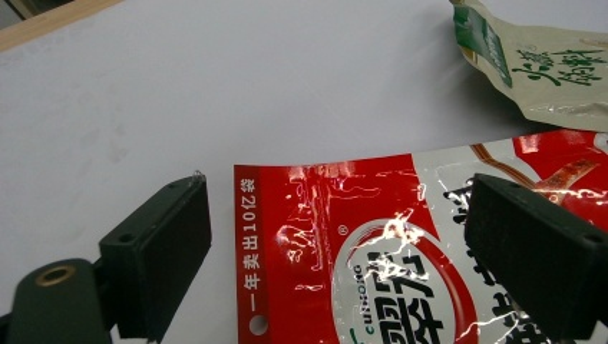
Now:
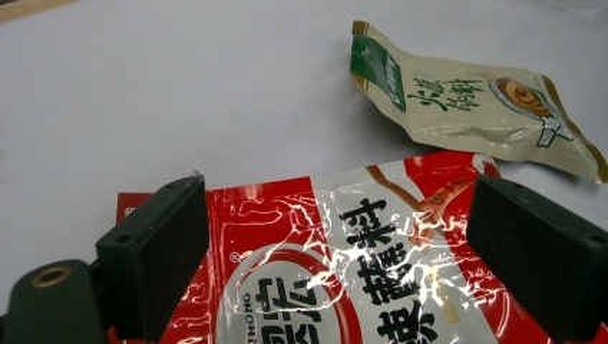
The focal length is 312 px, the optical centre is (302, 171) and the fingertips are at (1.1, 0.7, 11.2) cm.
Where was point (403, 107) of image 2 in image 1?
[509, 82]
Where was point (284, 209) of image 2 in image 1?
[387, 186]
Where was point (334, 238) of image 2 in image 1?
[440, 216]
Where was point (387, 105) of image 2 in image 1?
[497, 79]
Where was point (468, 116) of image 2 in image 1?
[587, 91]
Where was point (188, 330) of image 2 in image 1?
[306, 295]
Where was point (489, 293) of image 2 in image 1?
out of view
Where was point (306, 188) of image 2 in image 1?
[407, 165]
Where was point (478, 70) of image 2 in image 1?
[595, 39]
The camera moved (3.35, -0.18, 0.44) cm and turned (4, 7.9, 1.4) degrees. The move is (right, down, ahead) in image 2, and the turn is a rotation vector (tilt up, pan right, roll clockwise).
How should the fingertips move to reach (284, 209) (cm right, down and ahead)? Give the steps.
Match in image 1: (387, 186)
Lens distortion: small
Corrected for the turn = (387, 186) rotated by (-4, -7.9, -1.4) degrees = (343, 206)
Shift in x = 343 - 284 = 59 px
Pixels from centre = 343 - 302 = 41 px
Depth = (focal length * move right - pixels from centre * move ahead) / shift = (312 * 3.35 - 41 * 0.44) / 59 = (1045.2 - 18.04) / 59 = 1027.16 / 59 = 17.4 cm
Right of the camera = (x - centre x) * depth / focal length = (284 - 302) * 17.4 / 312 = -1.0 cm
Down from the camera = (y - centre y) * depth / focal length = (209 - 171) * 17.4 / 312 = 2.1 cm
Offset = (right, down, depth) - fingertips = (-1.0, 2.1, 17.4) - (1.1, 0.7, 11.2) = (-2.1, 1.4, 6.2) cm
Between the fingers? no
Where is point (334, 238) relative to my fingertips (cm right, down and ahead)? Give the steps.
Match in image 1: (440, 216)
Lens distortion: small
Corrected for the turn = (440, 216) rotated by (-4, -7.9, -1.4) degrees = (394, 233)
Shift in x = 394 - 334 = 60 px
Pixels from centre = 394 - 302 = 92 px
Depth = (focal length * move right - pixels from centre * move ahead) / shift = (312 * 3.35 - 92 * 0.44) / 60 = (1045.2 - 40.48) / 60 = 1004.72 / 60 = 16.7 cm
Right of the camera = (x - centre x) * depth / focal length = (334 - 302) * 16.7 / 312 = 1.7 cm
Down from the camera = (y - centre y) * depth / focal length = (238 - 171) * 16.7 / 312 = 3.6 cm
Offset = (right, down, depth) - fingertips = (1.7, 3.6, 16.7) - (1.1, 0.7, 11.2) = (0.6, 2.9, 5.5) cm
Between the fingers? no
